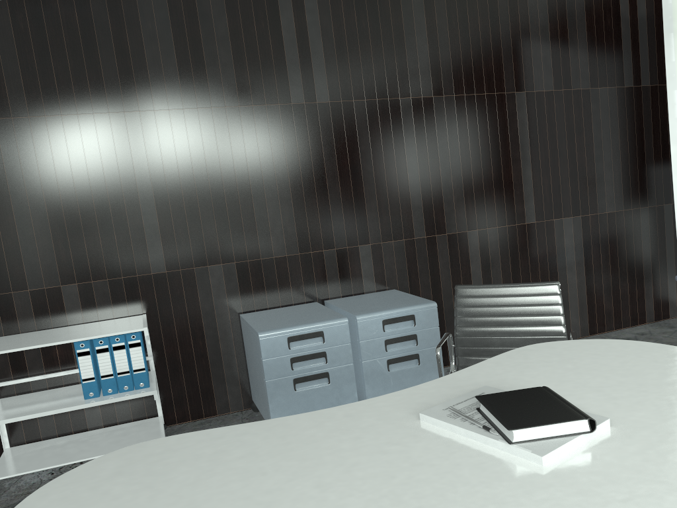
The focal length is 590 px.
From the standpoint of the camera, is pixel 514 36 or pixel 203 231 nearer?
pixel 203 231

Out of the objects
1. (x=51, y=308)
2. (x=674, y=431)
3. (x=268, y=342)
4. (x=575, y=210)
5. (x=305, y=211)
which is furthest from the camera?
(x=575, y=210)

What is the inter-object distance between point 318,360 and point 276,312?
46 centimetres

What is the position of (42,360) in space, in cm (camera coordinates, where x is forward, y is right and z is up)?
(310, -156, -56)

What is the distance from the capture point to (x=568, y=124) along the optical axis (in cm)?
406

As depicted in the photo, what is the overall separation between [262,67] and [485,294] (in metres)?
1.81

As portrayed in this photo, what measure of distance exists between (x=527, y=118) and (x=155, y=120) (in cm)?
241

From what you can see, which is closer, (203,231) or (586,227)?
(203,231)

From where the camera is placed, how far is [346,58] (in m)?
3.53

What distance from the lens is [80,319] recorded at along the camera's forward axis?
3.13 m

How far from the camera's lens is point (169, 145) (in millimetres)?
3213

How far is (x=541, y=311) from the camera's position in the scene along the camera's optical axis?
2.55m

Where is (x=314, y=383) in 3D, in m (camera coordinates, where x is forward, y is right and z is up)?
(3.02, -0.12, -0.66)

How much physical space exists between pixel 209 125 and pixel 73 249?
0.99 metres

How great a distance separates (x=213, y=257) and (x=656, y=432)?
262 centimetres

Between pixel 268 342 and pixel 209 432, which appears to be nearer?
pixel 209 432

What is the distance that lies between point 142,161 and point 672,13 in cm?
317

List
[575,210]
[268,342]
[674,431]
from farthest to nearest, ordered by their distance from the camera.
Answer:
[575,210]
[268,342]
[674,431]

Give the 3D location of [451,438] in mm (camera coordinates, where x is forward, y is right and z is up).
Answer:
(1140, 220, -358)

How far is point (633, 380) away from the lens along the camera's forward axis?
133 cm

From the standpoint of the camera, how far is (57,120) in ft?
9.93

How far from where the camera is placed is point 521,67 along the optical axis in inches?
154

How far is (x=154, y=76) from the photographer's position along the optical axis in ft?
10.4
